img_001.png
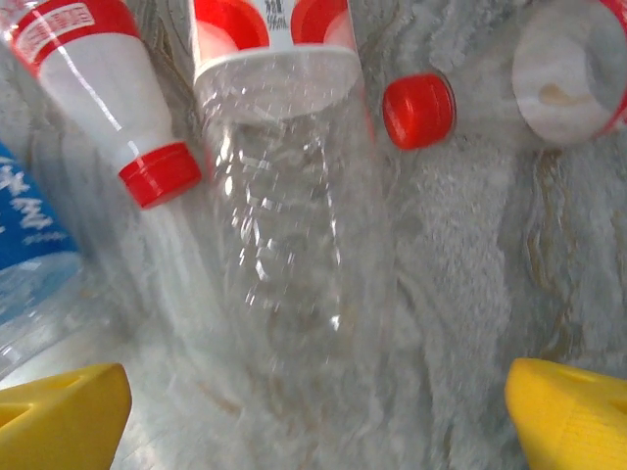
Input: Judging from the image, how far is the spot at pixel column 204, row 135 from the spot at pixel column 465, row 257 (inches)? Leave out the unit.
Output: 5.4
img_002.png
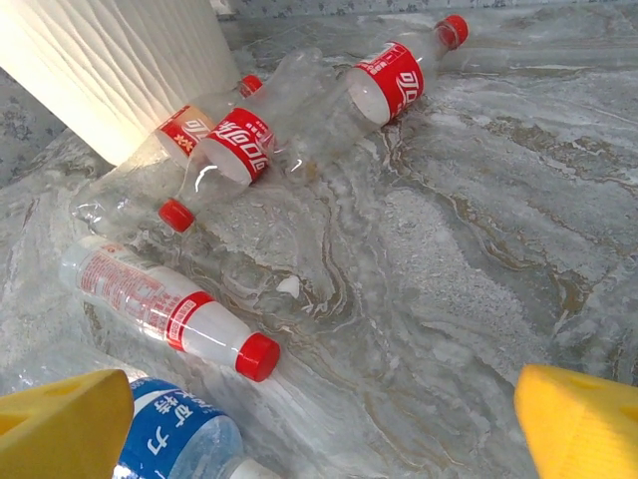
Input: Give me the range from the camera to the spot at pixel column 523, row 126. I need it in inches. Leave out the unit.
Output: 13.5
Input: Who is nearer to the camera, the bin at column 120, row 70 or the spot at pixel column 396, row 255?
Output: spot at pixel column 396, row 255
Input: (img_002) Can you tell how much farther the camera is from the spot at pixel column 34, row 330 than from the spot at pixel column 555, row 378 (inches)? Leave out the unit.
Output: 11.6
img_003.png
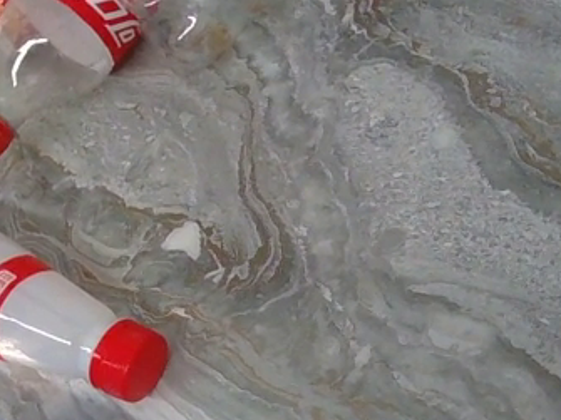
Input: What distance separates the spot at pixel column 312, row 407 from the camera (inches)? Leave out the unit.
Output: 9.6
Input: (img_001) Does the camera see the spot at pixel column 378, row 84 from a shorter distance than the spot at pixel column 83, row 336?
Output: Nope.
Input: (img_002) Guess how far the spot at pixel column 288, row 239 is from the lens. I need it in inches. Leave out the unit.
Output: 13.6
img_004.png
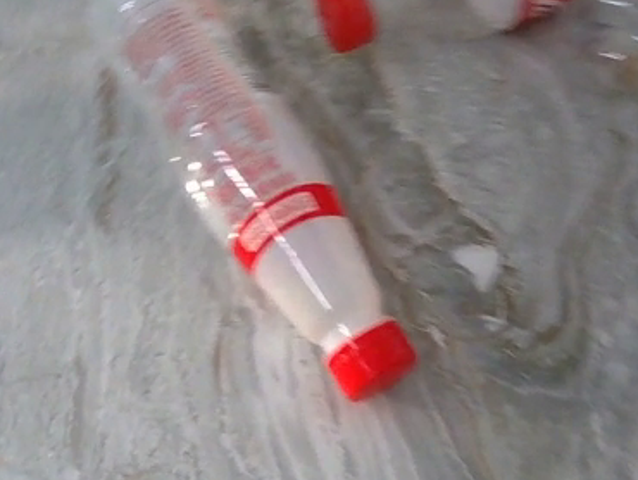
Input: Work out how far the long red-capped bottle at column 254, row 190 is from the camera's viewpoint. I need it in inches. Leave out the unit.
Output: 9.8
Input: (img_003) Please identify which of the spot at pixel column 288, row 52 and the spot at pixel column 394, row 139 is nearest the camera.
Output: spot at pixel column 394, row 139
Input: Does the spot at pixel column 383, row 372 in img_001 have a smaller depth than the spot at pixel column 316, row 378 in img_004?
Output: Yep.
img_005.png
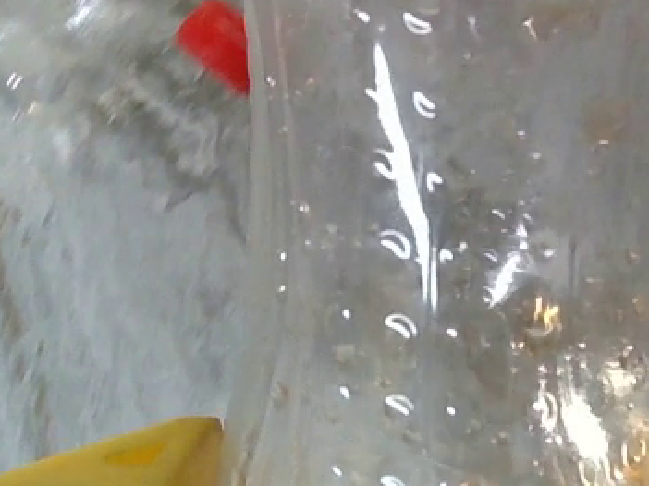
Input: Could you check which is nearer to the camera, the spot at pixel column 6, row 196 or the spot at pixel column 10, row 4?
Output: spot at pixel column 6, row 196
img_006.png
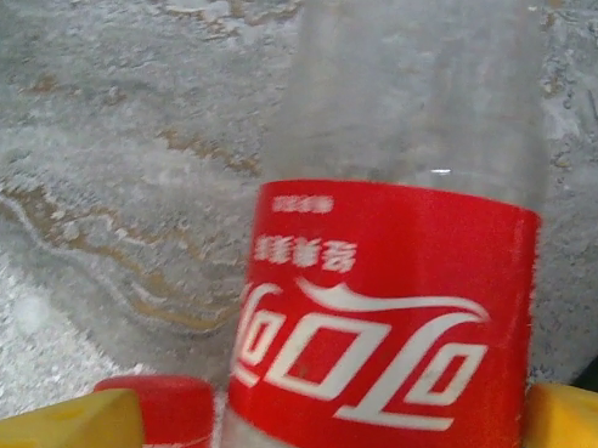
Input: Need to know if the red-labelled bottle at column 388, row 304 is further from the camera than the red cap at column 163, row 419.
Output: Nope.
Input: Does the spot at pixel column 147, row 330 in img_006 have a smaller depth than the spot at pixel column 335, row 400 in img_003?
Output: Yep.
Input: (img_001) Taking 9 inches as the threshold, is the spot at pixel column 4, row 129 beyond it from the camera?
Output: Nope.
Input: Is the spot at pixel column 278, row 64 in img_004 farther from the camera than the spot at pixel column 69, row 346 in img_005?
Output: Yep.
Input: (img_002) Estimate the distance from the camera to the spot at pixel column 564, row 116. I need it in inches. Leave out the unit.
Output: 13.2
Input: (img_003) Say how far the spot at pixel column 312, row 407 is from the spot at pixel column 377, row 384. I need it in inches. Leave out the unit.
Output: 1.0
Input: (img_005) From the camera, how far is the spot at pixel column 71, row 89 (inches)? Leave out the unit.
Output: 12.1
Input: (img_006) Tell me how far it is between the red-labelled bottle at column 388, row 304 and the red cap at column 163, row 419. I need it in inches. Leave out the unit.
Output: 2.4
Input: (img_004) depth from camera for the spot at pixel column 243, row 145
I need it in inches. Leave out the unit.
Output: 10.0
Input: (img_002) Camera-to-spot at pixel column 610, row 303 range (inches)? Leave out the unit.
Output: 9.4
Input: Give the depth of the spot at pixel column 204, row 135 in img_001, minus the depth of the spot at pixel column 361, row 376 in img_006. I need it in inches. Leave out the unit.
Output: 2.0
